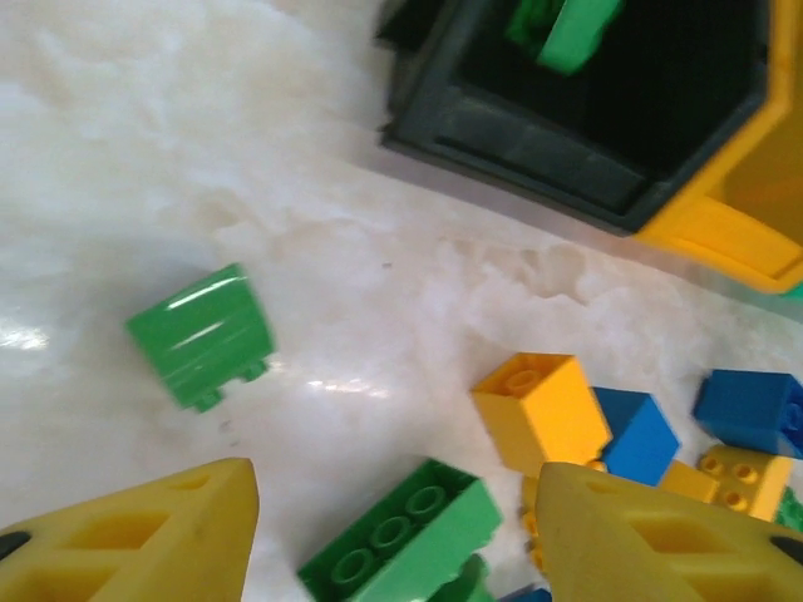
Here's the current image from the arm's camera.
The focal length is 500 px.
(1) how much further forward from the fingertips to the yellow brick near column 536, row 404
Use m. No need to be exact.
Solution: 0.07 m.
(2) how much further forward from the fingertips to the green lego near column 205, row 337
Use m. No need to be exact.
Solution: 0.04 m.
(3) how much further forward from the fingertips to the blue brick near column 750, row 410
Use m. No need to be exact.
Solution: 0.13 m.
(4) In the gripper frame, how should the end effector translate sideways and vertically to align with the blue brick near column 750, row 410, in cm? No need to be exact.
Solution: Right by 18 cm, down by 8 cm.
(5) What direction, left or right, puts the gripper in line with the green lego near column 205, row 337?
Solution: Left.
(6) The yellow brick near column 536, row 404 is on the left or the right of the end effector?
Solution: Right.
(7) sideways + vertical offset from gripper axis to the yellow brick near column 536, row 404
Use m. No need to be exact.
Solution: Right by 0.05 m, down by 0.04 m.
